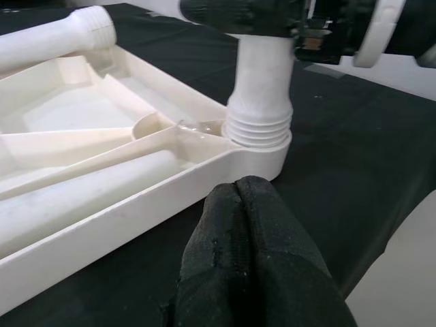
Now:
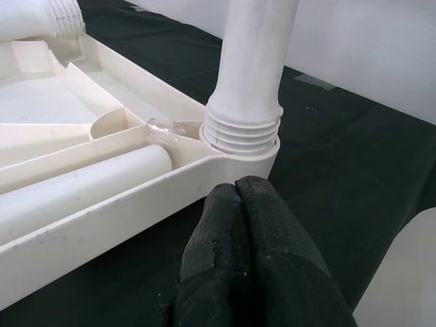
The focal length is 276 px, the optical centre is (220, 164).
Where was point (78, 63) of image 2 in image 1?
[110, 72]
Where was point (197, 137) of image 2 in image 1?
[220, 134]
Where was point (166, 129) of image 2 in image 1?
[194, 129]
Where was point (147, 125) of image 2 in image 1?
[178, 125]
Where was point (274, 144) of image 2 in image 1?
[287, 137]
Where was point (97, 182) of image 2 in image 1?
[142, 174]
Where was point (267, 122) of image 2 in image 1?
[280, 119]
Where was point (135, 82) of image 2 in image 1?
[161, 87]
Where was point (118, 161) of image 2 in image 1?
[157, 156]
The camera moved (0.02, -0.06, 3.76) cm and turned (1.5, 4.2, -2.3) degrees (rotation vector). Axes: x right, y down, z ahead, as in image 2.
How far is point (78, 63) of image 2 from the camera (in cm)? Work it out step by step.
Match in image 1: (110, 72)
Lens distortion: small
With the camera's turn undone = (110, 72) rotated by (-1.5, -4.2, 2.3) degrees = (91, 72)
Shift in x = 91 − 78 = 13 px
Pixels from centre = 91 − 220 = -129 px
Depth = (focal length × move right − pixels from centre × move ahead) / shift = (276 × 0.02 − (-129) × 3.76) / 13 = (5.52 − (-485.04)) / 13 = 490.56 / 13 = 37.7 cm
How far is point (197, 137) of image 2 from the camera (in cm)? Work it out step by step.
Match in image 1: (220, 134)
Lens distortion: small
With the camera's turn undone = (220, 134) rotated by (-1.5, -4.2, 2.3) degrees = (201, 141)
Shift in x = 201 − 197 = 4 px, too small to triangulate
Depth ≈ 21.0 cm
